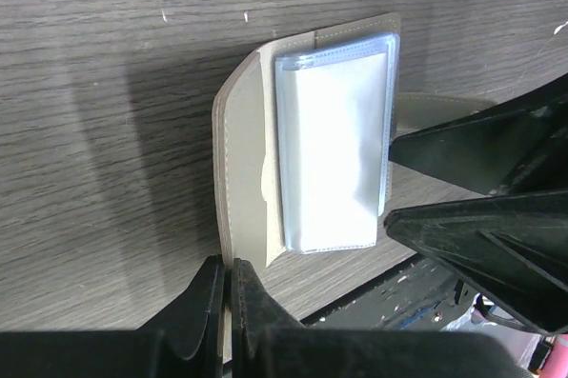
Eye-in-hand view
The gap from the gripper tips to the pale blue credit cards seen at (331, 149) is around 7.5 cm.
